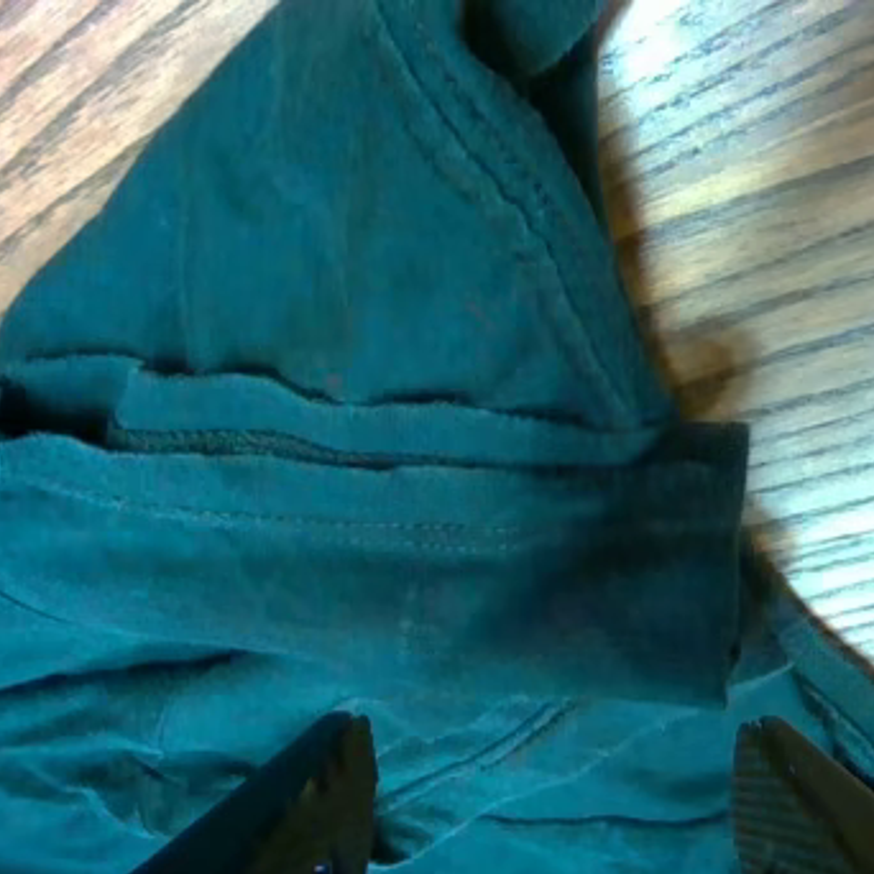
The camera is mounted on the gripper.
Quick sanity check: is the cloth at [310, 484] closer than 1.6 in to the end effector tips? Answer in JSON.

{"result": false}

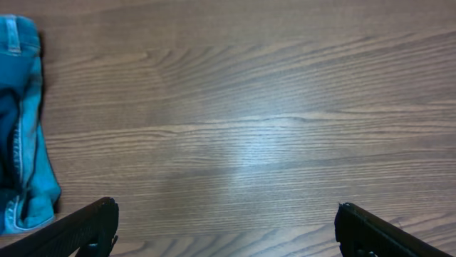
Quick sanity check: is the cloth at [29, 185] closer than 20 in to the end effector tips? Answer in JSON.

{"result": true}

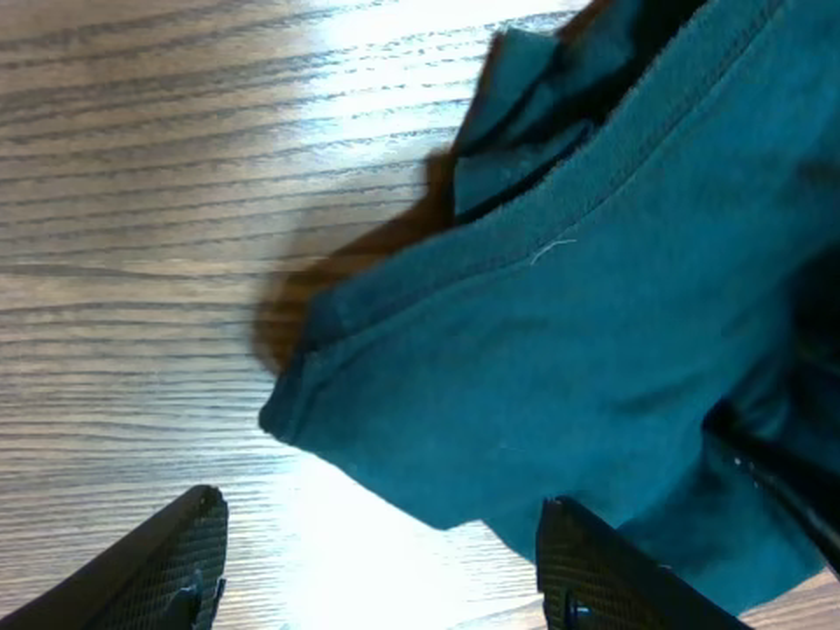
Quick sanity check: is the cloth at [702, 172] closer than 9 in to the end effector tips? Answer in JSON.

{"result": true}

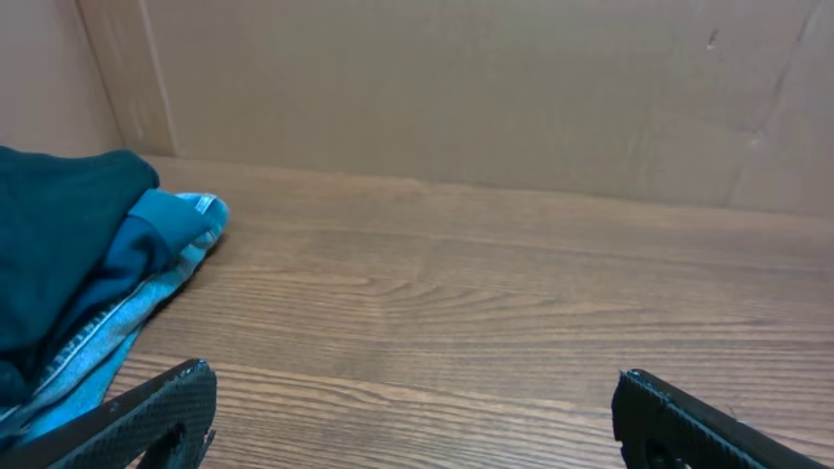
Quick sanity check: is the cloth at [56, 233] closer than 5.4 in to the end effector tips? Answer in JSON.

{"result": false}

